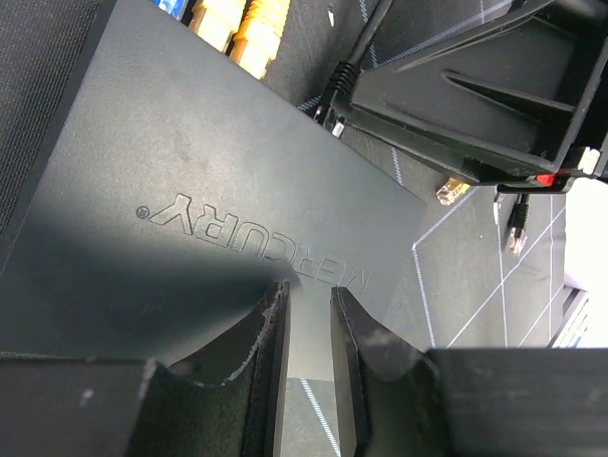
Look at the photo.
**For alignment with the yellow plug at [258, 39], would you move the gripper left or right?
Options: right | left**
left

**How far ahead of the fingertips, along the approach axis, is the yellow plug at [258, 39]?
Options: 5.8 cm | 12.0 cm**
5.8 cm

